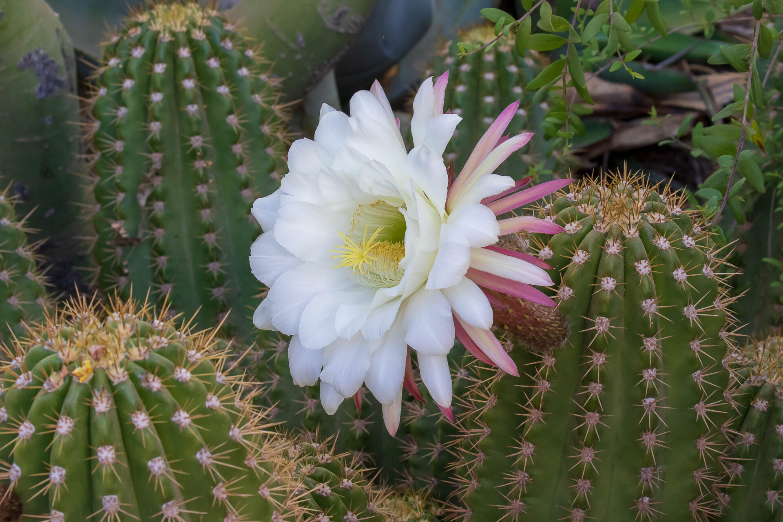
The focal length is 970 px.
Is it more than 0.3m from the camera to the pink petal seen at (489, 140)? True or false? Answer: true
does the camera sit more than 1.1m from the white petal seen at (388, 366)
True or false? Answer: false
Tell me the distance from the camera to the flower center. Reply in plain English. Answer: Close to 0.473m.
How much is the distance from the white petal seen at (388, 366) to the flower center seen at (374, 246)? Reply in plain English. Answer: My estimate is 0.066m.
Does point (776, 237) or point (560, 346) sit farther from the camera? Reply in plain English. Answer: Point (776, 237) is further.
